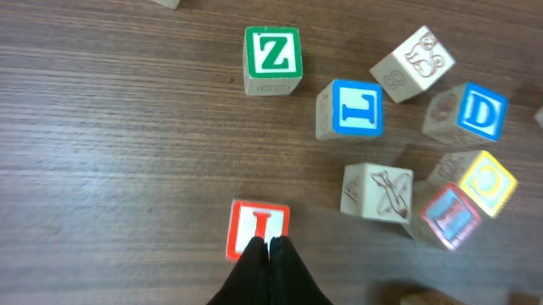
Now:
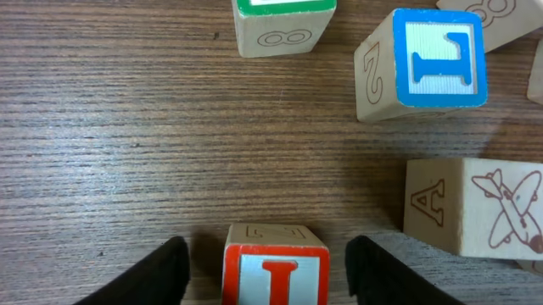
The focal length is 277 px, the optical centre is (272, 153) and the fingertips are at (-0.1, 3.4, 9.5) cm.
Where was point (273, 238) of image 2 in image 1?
[258, 201]
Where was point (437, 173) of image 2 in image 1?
[355, 172]
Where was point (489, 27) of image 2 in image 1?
[396, 89]
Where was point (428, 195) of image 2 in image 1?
[351, 185]
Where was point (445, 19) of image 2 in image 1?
[362, 86]
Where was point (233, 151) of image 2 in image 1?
[237, 152]
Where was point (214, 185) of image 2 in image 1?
[224, 172]
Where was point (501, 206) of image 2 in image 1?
[385, 191]
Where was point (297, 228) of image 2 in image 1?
[273, 201]
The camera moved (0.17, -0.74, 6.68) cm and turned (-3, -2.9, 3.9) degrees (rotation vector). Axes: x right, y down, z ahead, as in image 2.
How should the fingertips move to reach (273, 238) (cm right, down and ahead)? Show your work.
In image 1: (258, 201)
Lens distortion: small
With the camera's turn undone = (258, 201) rotated by (3, 2.9, -3.9) degrees = (275, 187)
Disparity in y = 187 - 238 = -51 px
Pixels from centre = 187 - 153 = 34 px
Depth = (focal length × move down - pixels from centre × move ahead) / disparity = (277 × (-0.74) - 34 × 6.68) / (-51) = (-204.98 - 227.12) / (-51) = -432.1 / (-51) = 8.5 cm
Right of the camera = (x - centre x) × depth / focal length = (273 - 272) × 8.5 / 277 = 0.0 cm
Down from the camera = (y - centre y) × depth / focal length = (238 - 153) × 8.5 / 277 = 2.6 cm
From the fingertips = (right, down, depth) - fingertips = (0.0, 2.6, 8.5) - (-0.1, 3.4, 9.5) = (0.1, -0.8, -1.0) cm
Between the fingers? maybe
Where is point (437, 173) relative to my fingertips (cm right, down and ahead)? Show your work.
In image 1: (355, 172)
Lens distortion: small
With the camera's turn undone = (355, 172) rotated by (3, 2.9, -3.9) degrees = (371, 151)
Disparity in x = 371 - 437 = -66 px
Pixels from centre = 371 - 272 = 99 px
Depth = (focal length × move right - pixels from centre × move ahead) / disparity = (277 × 0.17 - 99 × 6.68) / (-66) = (47.09 - 661.32) / (-66) = -614.23 / (-66) = 9.3 cm
Right of the camera = (x - centre x) × depth / focal length = (437 - 272) × 9.3 / 277 = 5.5 cm
Down from the camera = (y - centre y) × depth / focal length = (173 - 153) × 9.3 / 277 = 0.7 cm
From the fingertips = (right, down, depth) - fingertips = (5.5, 0.7, 9.3) - (-0.1, 3.4, 9.5) = (5.6, -2.7, -0.2) cm
Between the fingers? no
